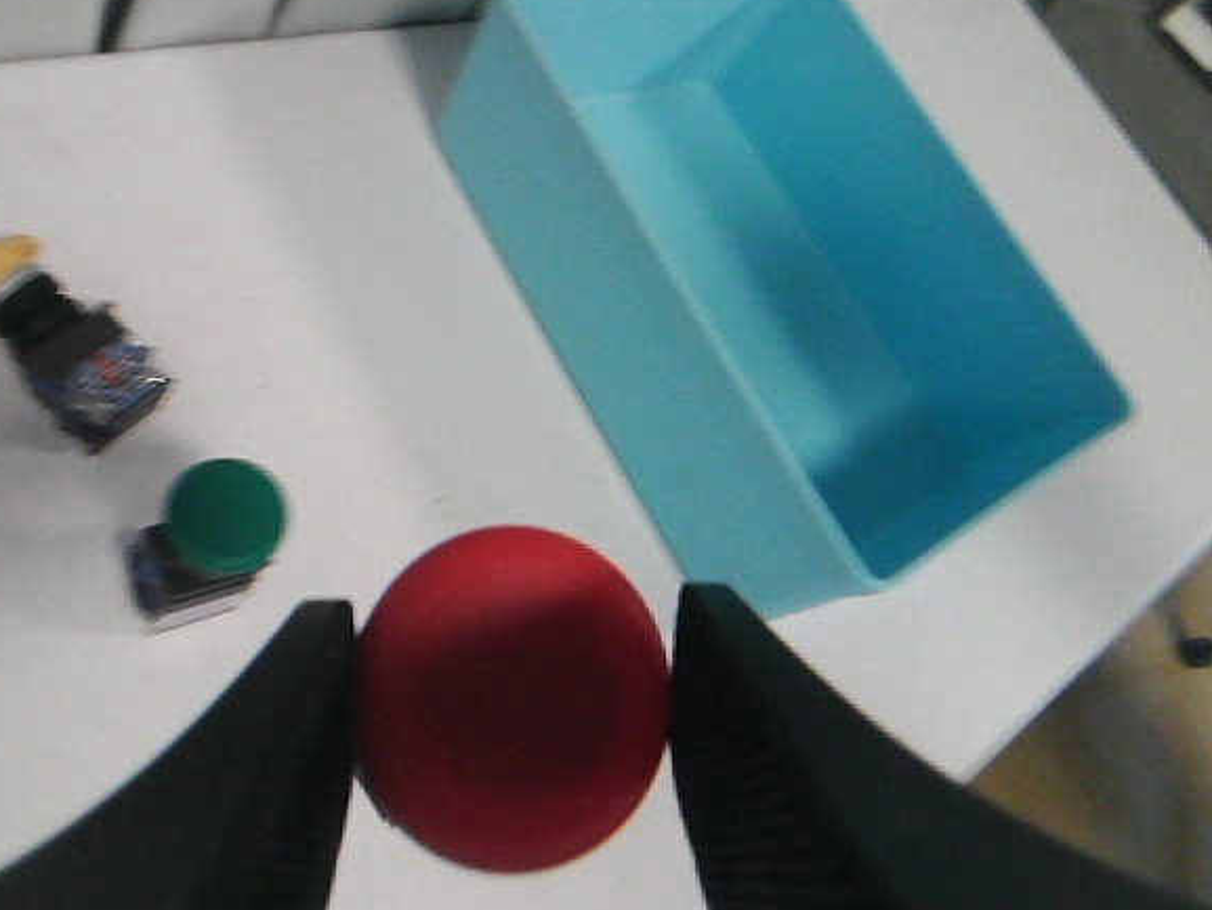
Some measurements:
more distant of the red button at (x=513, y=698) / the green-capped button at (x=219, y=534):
green-capped button
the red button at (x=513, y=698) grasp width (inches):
1.4
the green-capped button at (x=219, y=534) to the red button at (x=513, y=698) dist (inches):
9.0
